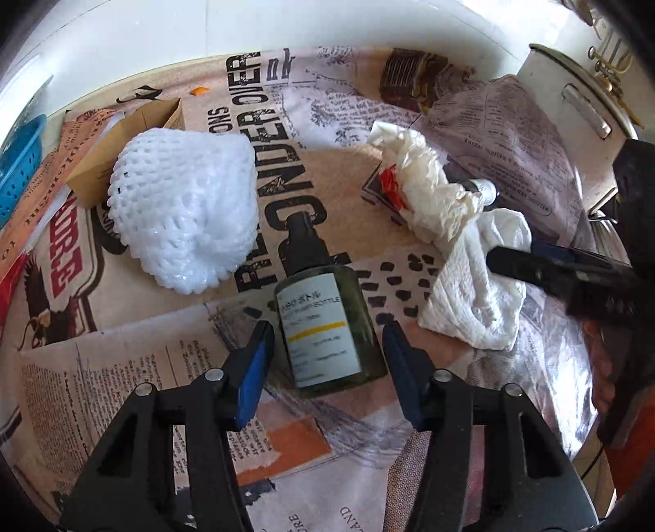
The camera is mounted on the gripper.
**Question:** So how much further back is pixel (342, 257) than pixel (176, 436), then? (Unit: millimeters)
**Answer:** approx. 66 millimeters

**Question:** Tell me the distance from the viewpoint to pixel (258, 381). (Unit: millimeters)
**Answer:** approx. 87 millimeters

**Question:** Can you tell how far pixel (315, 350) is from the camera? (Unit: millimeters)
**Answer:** approx. 93 millimeters

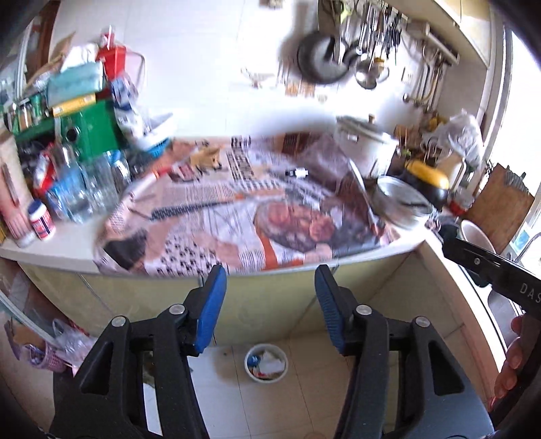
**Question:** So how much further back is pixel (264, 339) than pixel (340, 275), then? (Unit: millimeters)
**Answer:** approx. 287 millimeters

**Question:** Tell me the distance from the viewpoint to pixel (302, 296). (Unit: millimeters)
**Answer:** approx. 578 millimeters

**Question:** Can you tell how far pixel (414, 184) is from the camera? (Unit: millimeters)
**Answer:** approx. 656 millimeters

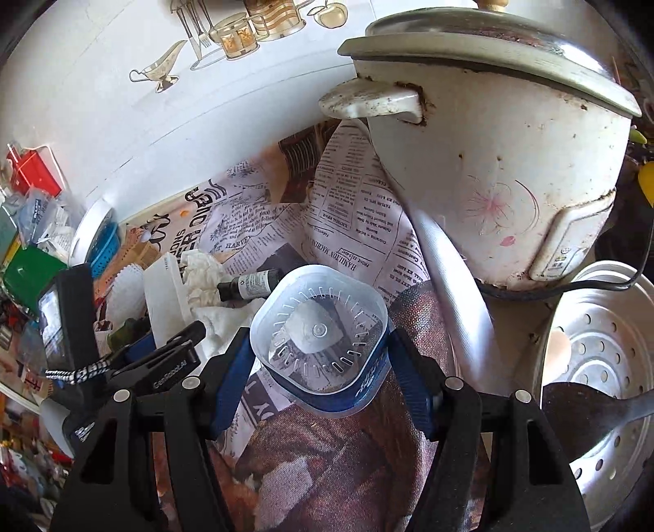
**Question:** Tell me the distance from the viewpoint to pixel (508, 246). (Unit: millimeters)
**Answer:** approx. 123 millimeters

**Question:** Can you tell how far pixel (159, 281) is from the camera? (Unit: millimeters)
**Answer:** approx. 239 millimeters

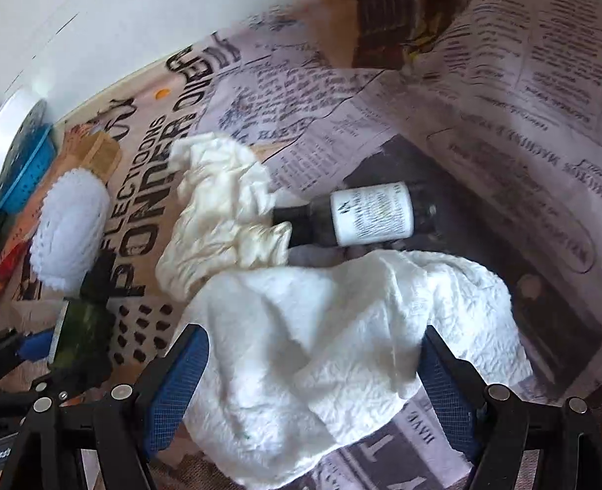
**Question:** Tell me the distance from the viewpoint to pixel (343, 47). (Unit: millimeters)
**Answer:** approx. 248 millimeters

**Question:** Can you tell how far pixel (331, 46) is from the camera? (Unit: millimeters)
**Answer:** approx. 252 millimeters

